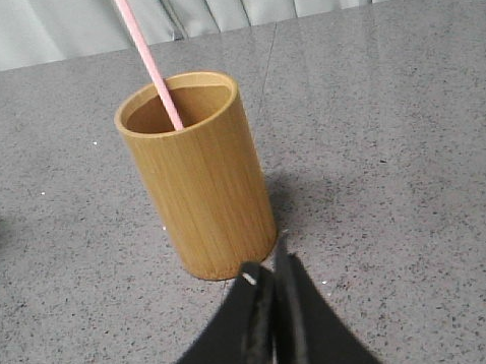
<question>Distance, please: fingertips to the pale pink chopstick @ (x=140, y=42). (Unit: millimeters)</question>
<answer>Approx. 261 mm</answer>
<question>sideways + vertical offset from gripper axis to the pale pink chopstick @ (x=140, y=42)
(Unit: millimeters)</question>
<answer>Left: 86 mm; up: 27 mm</answer>
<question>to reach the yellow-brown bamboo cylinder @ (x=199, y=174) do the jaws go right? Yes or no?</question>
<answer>No</answer>
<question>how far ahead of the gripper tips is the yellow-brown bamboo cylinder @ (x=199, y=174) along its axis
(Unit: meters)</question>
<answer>Approx. 0.189 m</answer>
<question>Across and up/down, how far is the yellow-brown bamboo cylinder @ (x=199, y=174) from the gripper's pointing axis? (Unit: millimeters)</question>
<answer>Left: 43 mm; down: 46 mm</answer>
